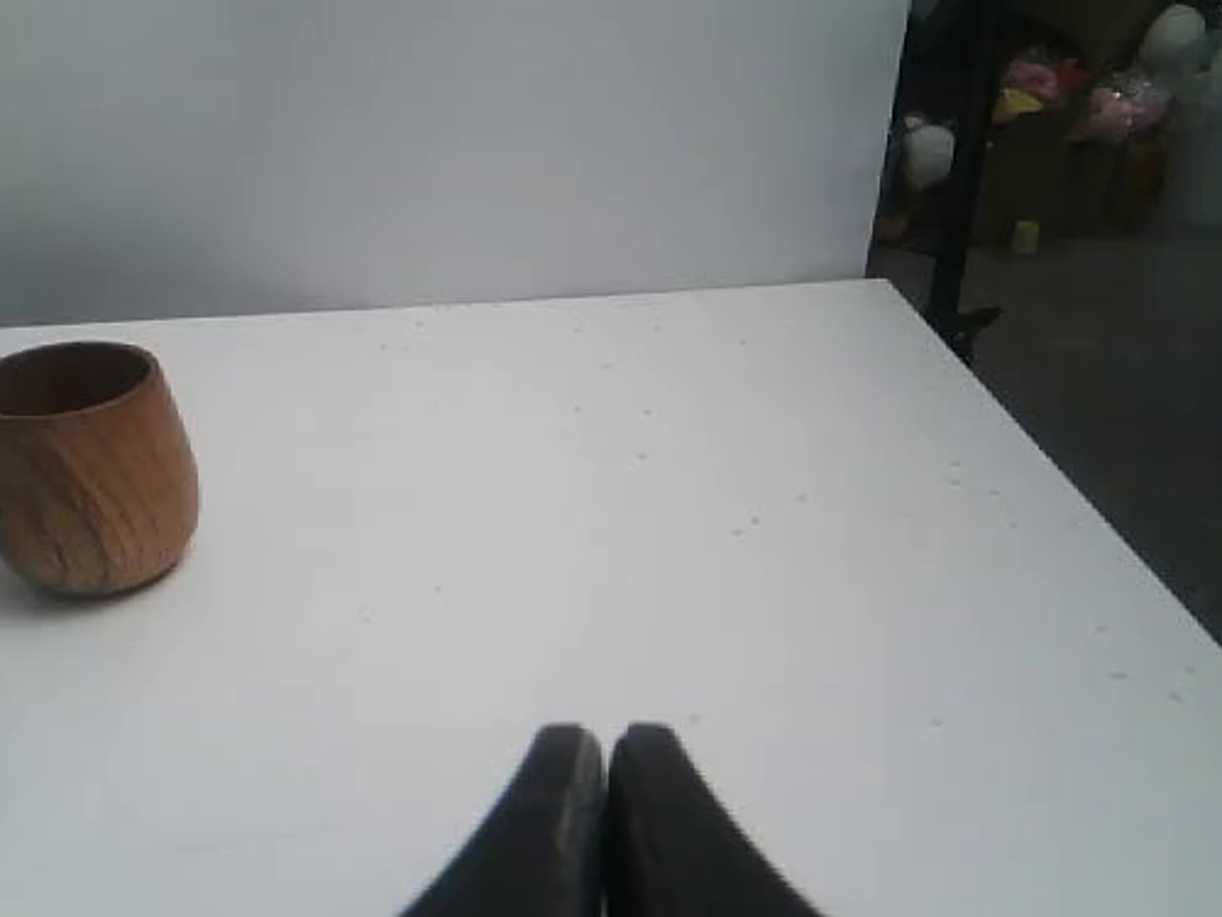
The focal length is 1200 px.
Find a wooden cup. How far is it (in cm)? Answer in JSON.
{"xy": [79, 468], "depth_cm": 41.1}
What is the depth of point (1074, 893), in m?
0.336
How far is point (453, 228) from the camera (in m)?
0.681
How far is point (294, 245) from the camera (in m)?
0.684
